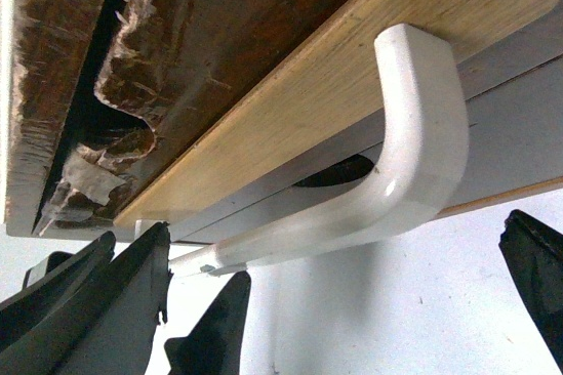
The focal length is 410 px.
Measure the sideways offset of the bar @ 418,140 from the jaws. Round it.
right by 1 centimetre
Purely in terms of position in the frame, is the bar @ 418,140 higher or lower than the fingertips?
higher
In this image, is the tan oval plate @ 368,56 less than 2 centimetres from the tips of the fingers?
no
